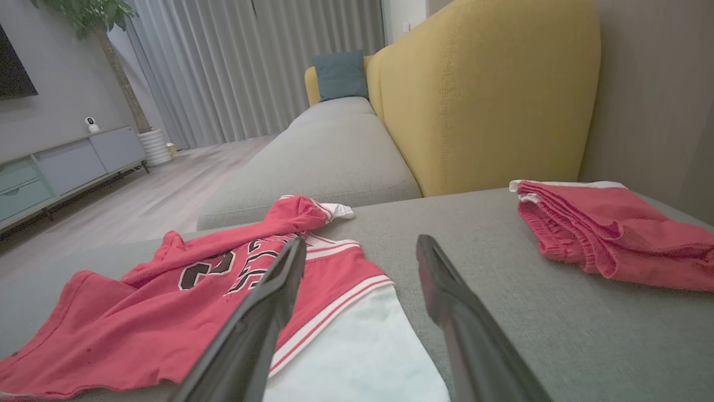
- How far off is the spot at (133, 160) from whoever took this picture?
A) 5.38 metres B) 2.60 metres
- B) 2.60 metres
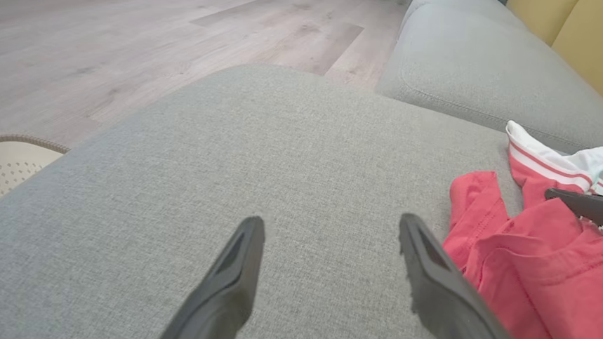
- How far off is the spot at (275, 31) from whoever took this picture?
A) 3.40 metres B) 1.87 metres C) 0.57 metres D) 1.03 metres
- B) 1.87 metres
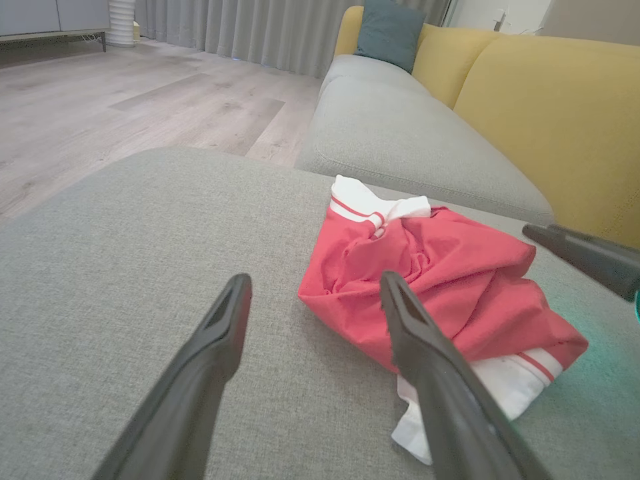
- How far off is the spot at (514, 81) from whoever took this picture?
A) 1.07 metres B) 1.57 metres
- A) 1.07 metres
